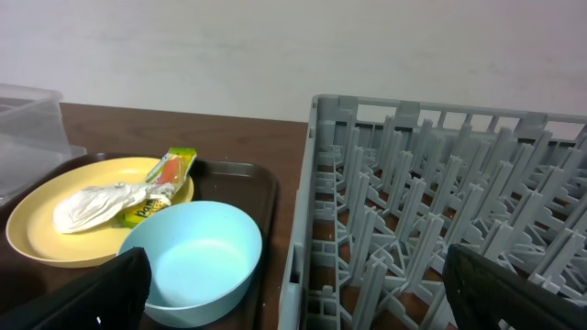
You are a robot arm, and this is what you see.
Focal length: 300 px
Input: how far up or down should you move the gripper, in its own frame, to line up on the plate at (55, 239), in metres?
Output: Down by 0.126 m
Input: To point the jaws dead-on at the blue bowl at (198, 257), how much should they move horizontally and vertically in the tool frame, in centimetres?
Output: Left by 9.1 cm, down by 13.2 cm
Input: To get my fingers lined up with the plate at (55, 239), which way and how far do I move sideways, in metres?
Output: Left by 0.243 m
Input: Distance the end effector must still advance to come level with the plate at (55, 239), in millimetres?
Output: 170 mm
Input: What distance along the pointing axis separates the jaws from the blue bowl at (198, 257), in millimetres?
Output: 153 mm
